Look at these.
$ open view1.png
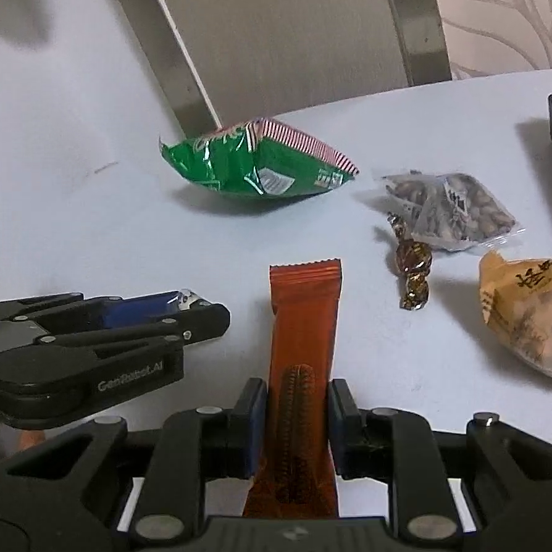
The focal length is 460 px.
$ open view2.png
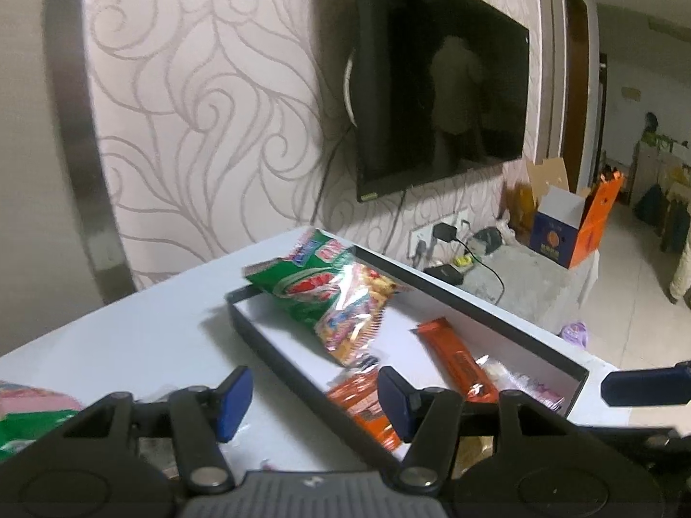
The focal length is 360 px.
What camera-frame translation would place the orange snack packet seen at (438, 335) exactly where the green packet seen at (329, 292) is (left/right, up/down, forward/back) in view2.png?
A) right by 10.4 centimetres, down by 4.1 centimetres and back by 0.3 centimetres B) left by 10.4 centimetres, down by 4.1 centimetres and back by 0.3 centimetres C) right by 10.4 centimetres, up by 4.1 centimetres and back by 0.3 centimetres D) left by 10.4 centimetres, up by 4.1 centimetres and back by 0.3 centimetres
D

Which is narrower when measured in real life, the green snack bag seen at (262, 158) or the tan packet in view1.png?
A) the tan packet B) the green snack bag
A

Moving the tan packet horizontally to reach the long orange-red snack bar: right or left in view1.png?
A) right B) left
B

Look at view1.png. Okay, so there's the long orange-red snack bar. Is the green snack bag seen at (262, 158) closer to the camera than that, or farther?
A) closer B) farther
B

